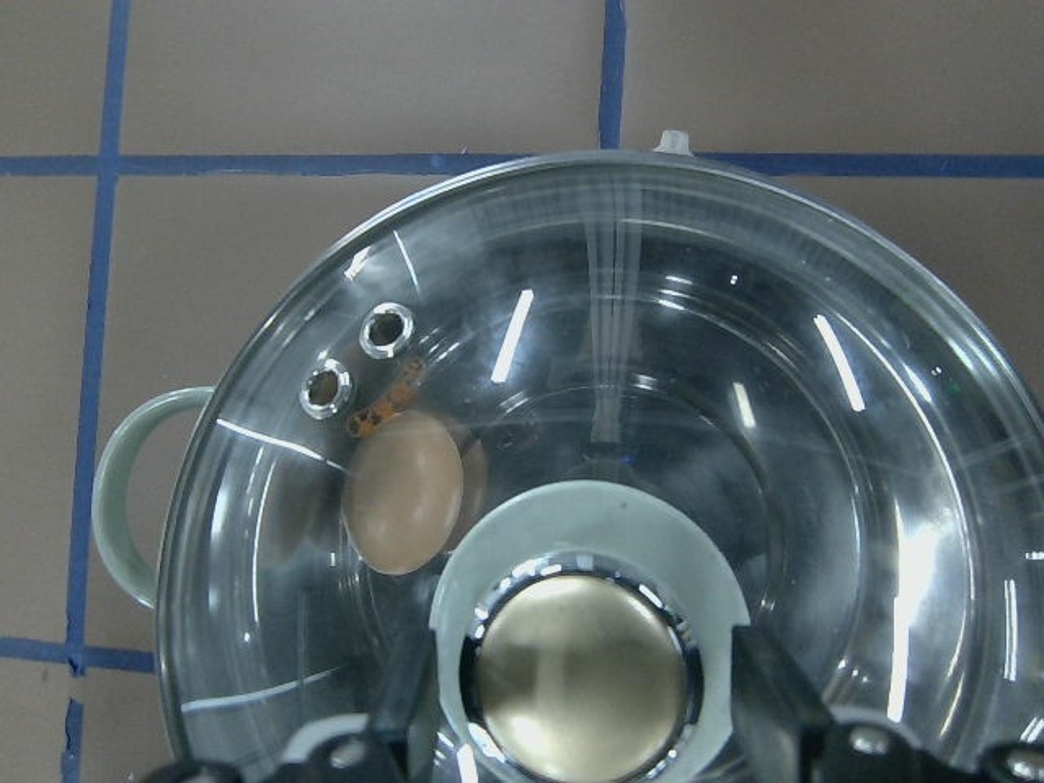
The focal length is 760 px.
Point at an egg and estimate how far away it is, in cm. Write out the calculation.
Pixel: (403, 490)
Edges: (402, 413), (402, 573)
Size in pixels = 573 - 413 = 160 px
Actual size ≈ 5.7 cm
Depth = focal length · actual size / size in pixels = 760 · 5.7 / 160 = 27.1 cm
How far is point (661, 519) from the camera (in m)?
0.16
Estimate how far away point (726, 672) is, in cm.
15.2
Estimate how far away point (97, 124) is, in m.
0.37
